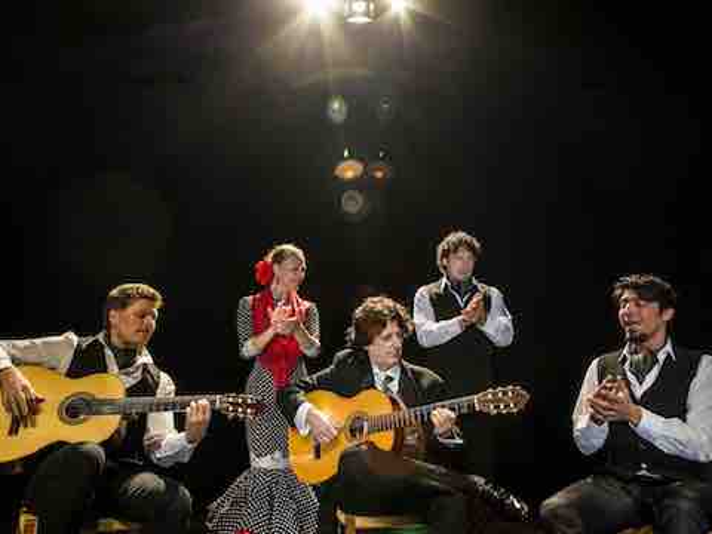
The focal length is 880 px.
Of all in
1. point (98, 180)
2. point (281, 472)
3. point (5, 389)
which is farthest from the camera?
point (98, 180)

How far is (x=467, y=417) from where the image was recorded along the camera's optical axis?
4.96 meters

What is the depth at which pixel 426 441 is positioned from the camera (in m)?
3.80

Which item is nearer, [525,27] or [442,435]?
[442,435]

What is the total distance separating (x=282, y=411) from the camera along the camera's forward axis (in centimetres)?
435

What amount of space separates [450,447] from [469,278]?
1287mm

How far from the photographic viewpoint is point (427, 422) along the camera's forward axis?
3859mm

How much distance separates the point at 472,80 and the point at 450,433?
2.85 m

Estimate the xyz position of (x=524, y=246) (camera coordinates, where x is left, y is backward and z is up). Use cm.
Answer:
(-108, -568, 13)

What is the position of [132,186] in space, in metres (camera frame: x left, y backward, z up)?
(1.42, -5.64, 0.51)

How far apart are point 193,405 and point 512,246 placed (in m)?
2.63

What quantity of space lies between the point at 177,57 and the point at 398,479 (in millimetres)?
3360

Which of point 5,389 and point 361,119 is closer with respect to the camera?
point 5,389

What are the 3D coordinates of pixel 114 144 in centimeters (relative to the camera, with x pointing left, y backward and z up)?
(153, -563, 78)

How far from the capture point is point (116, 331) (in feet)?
12.9

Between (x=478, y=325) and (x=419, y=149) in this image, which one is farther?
(x=419, y=149)

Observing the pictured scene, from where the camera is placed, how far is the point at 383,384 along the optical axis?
4042 millimetres

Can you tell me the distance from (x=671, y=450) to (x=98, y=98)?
399cm

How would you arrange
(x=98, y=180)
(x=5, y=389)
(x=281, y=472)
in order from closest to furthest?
(x=5, y=389) → (x=281, y=472) → (x=98, y=180)

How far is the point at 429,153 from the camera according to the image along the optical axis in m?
5.95

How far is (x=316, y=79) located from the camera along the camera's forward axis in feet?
19.4

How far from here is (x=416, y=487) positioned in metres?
3.53

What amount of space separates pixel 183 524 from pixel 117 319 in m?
0.94
